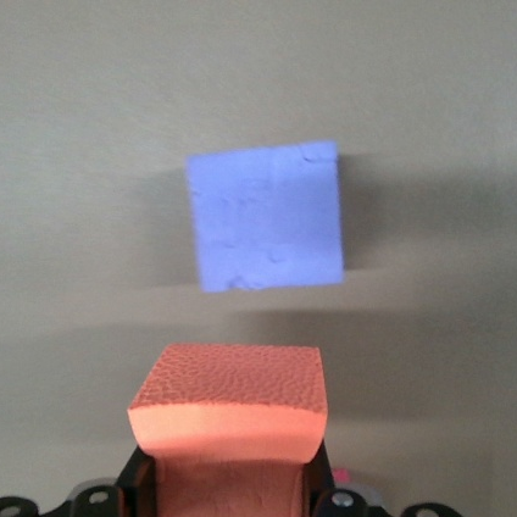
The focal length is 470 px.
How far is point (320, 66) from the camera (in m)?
0.237
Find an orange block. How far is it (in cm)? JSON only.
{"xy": [229, 398], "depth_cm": 14.4}
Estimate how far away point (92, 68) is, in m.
0.242
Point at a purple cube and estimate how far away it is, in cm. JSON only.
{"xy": [265, 218], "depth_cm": 19.5}
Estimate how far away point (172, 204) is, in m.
0.256
